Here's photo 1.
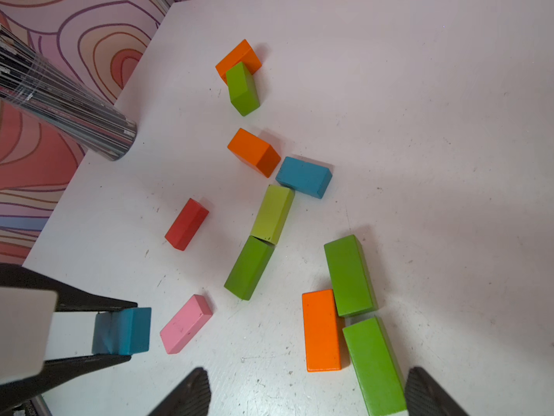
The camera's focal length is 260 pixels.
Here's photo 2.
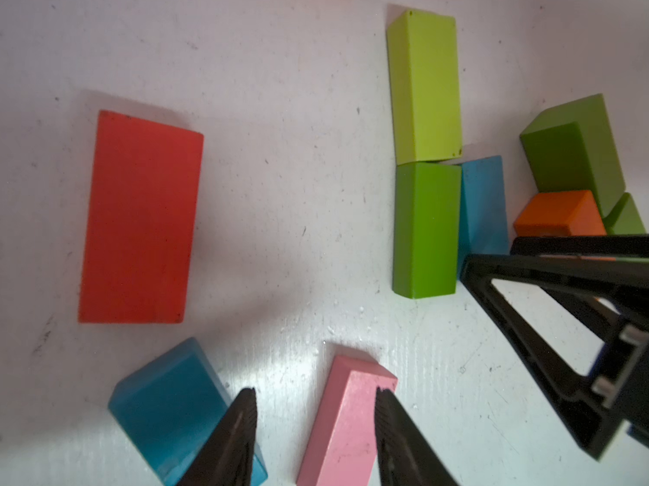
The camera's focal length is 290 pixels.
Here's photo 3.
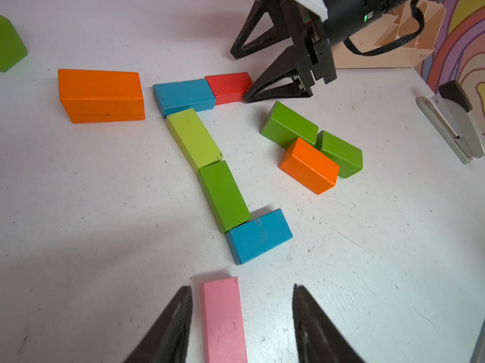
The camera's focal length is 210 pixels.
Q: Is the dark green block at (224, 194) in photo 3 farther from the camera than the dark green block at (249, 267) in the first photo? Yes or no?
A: No.
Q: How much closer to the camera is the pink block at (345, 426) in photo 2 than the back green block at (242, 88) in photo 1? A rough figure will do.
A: 23 centimetres.
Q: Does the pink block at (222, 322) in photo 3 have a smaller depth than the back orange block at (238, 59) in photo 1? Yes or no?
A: Yes.
